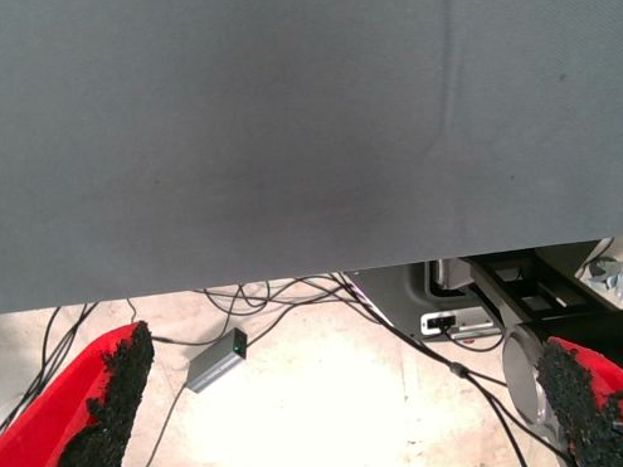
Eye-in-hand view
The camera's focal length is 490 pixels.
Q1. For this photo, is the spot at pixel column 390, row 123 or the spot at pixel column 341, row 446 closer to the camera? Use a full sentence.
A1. Of the spot at pixel column 341, row 446 and the spot at pixel column 390, row 123, the one nearer the lens is the spot at pixel column 390, row 123.

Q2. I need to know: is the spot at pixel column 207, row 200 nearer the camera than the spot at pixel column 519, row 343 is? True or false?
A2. true

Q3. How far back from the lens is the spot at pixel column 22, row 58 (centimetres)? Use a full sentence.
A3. The camera is separated from the spot at pixel column 22, row 58 by 18.0 centimetres.

